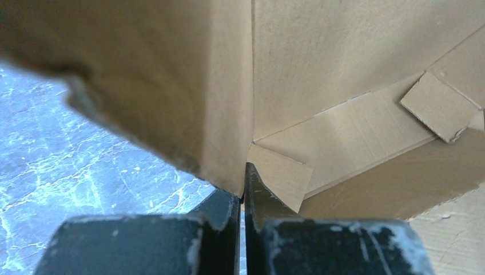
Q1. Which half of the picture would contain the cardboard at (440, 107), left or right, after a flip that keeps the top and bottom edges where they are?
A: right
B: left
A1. B

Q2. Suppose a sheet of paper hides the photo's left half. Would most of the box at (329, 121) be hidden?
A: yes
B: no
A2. B

